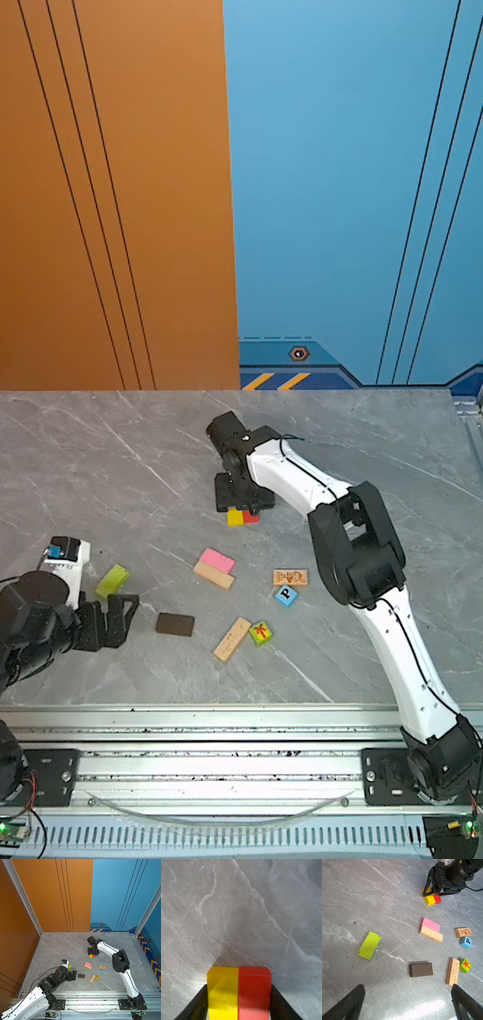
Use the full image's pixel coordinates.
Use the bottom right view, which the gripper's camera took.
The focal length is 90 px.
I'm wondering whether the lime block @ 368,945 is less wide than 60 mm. yes
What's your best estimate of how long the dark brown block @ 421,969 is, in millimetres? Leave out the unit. 62
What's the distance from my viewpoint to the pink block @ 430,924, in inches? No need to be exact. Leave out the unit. 11
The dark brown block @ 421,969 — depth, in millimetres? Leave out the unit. 232
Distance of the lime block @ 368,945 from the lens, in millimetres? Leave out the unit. 215
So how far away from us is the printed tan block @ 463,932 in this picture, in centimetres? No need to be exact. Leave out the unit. 32
